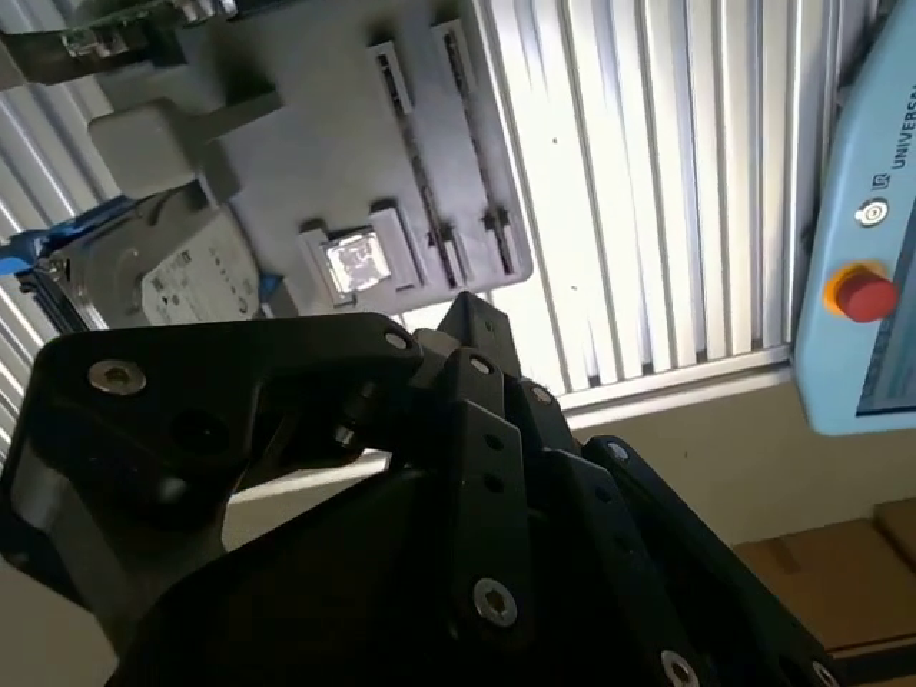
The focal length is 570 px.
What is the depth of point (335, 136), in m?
0.325
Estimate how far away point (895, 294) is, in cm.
32.7
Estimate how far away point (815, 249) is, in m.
0.342
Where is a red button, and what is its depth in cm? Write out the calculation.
Location: (866, 296)
Edge pixels: (855, 321), (878, 275)
Span in the image = √((878 - 855)² + (321 - 275)²) = 51 px
Actual span ≈ 2.9 cm
Depth = focal length × actual span / span in the image = 570 × 2.9 / 51 = 32.4 cm
